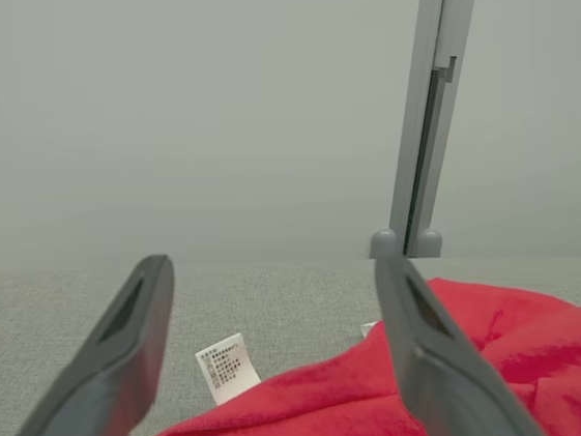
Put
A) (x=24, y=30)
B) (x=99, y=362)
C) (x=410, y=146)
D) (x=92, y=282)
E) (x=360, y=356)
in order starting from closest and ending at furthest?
(x=99, y=362), (x=360, y=356), (x=92, y=282), (x=24, y=30), (x=410, y=146)

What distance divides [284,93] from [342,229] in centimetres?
23.4

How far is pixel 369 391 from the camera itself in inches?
10.15

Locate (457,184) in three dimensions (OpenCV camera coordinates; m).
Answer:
(0.256, -0.050, 0.788)

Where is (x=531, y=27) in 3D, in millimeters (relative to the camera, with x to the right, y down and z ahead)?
(324, -256, 688)

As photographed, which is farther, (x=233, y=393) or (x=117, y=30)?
(x=117, y=30)

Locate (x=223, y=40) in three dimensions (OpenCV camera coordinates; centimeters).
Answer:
(-8.8, -23.1, 67.1)

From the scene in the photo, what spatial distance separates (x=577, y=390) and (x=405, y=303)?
20.5 centimetres

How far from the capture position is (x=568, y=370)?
0.872ft

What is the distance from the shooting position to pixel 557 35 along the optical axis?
2.281 feet

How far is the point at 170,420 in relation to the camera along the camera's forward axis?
0.286 m

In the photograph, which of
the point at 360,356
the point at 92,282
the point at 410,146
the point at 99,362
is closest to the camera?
the point at 99,362

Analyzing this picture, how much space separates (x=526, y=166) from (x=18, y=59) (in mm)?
736

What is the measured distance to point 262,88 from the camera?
2.304 ft

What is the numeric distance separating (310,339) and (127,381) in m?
0.291

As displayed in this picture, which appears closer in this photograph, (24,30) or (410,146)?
(24,30)

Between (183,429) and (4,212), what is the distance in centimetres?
64.3

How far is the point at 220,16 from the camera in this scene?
657 mm

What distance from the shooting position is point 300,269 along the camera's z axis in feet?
1.520

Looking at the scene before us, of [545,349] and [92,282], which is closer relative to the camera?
[545,349]

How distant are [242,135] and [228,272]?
32.0 centimetres

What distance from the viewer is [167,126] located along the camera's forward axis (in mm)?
716

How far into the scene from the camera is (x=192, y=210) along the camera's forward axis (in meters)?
0.776
